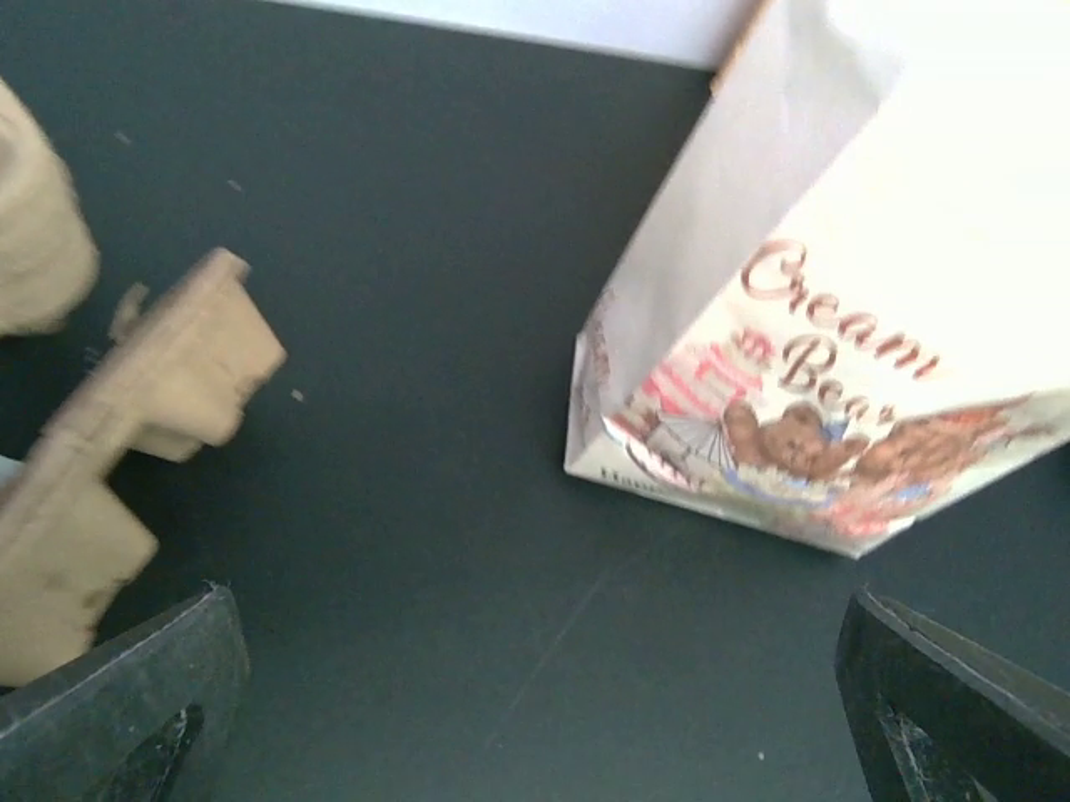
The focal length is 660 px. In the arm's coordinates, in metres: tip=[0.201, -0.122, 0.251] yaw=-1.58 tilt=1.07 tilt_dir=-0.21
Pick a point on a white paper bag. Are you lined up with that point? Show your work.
White paper bag: at (815, 358)
Spot straight below the gripper: (357, 768)
Error right in the picture ≈ 0.139 m
Error up in the picture ≈ 0.136 m
Picture right, in the arm's axes = (cos(yaw), sin(yaw)) = (cos(-1.58), sin(-1.58)) = (-0.009, -1.000)
Picture up, in the arm's axes = (-sin(yaw), cos(yaw)) = (1.000, -0.009)
Move = error right × picture right + error up × picture up = 0.139 × (-0.009, -1.000) + 0.136 × (1.000, -0.009) = (0.135, -0.140) m
Goal = tip + move = (0.201, -0.122) + (0.135, -0.140) = (0.336, -0.262) m
Distance to move = √(0.135² + (-0.140)²) = 0.194 m
Lined up (within 0.02 m)? 0.194 ≥ 0.02, so no
